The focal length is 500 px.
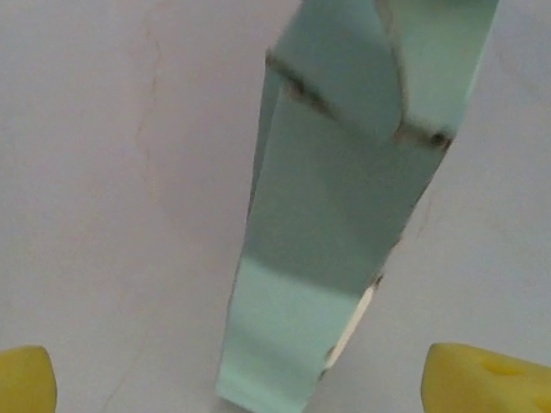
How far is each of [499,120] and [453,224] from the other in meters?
0.10

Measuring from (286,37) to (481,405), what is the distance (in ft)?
0.22

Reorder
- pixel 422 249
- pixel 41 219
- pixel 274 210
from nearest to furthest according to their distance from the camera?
pixel 274 210, pixel 41 219, pixel 422 249

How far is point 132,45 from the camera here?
33.5cm

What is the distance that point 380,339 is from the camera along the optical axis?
22.2 cm

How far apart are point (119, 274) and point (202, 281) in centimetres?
3.8

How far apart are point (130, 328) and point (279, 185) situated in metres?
0.13

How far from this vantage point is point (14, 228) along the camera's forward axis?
0.23 meters

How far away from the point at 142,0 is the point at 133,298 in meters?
0.26

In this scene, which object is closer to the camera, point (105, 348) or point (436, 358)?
point (436, 358)

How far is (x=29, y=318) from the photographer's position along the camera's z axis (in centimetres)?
20.3

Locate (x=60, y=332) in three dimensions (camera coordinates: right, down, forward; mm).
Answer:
(-89, 52, 202)

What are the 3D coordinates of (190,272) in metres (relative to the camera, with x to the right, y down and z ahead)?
(-0.039, 0.030, 0.229)

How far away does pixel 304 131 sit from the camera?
0.10m

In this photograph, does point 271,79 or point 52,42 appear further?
point 52,42

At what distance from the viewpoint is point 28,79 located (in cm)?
29.9

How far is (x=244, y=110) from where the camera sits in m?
0.31

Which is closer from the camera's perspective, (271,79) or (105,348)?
(271,79)

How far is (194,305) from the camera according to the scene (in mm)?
219

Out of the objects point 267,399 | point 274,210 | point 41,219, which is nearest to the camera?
point 274,210

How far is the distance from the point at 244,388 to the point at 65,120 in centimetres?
19.3

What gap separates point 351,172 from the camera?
9.7cm

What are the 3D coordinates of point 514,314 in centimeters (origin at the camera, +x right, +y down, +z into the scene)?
(10.8, 4.9, 24.0)
